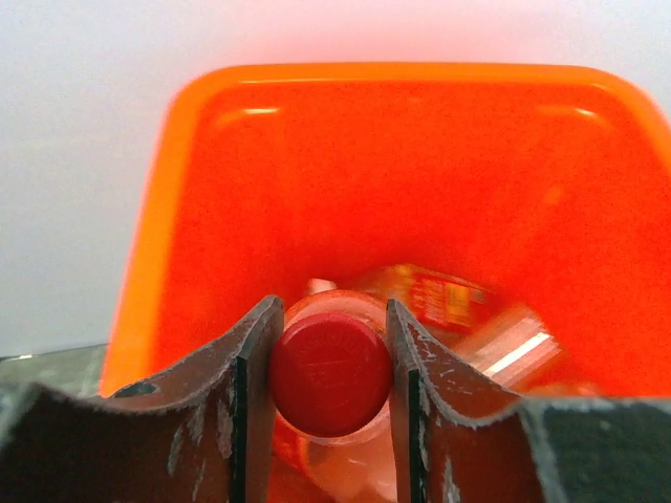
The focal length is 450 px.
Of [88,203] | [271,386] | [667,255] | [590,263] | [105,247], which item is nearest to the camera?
[271,386]

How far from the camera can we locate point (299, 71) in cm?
28.1

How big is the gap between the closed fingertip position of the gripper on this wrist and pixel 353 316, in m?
0.037

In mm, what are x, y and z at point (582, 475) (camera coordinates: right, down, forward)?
(17, 15, 30)

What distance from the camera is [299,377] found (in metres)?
0.084

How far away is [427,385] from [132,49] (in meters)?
0.306

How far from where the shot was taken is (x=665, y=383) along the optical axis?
0.243 metres

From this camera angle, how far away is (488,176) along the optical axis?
348 mm

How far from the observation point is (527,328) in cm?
33.1

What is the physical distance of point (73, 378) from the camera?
1.822 feet

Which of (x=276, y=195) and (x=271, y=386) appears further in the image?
(x=276, y=195)

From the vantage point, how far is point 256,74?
0.918 ft

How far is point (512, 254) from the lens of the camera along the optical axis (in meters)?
0.399

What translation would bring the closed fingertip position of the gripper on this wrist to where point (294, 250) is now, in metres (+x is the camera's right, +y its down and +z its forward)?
(-0.037, -0.019, 0.252)

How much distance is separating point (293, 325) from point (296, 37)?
10.02 inches

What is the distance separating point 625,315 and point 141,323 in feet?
0.914

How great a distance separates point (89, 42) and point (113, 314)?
346 mm

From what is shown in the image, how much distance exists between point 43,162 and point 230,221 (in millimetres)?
168

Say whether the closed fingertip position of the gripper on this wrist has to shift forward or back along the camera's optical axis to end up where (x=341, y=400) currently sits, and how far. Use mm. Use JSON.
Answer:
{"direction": "back", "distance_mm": 49}

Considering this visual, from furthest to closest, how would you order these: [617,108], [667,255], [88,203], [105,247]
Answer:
[105,247]
[88,203]
[617,108]
[667,255]

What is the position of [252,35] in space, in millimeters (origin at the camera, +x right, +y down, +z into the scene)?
(-55, -143, 301)

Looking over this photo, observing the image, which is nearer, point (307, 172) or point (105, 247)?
point (307, 172)

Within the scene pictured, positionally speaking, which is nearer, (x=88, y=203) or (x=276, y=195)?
(x=276, y=195)

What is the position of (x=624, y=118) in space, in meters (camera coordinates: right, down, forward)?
(0.182, -0.084, 0.275)

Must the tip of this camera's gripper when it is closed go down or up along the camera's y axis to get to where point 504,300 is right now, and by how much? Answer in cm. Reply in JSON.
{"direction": "down", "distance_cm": 2.8}

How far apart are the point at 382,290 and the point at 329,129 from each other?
166 mm

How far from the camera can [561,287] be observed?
34.2 cm
